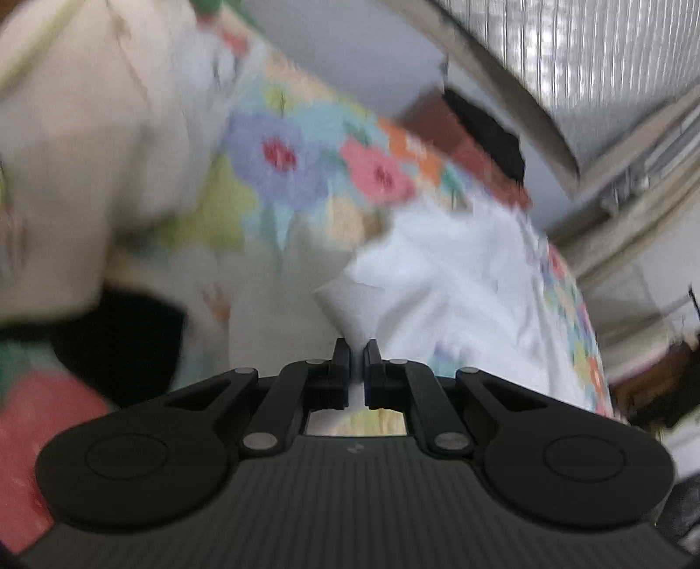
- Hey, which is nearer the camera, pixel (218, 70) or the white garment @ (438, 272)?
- pixel (218, 70)
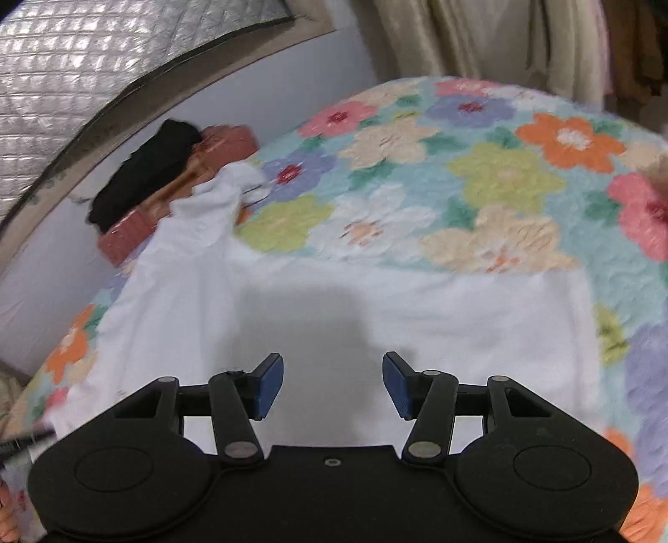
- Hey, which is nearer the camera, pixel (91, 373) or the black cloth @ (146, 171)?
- pixel (91, 373)
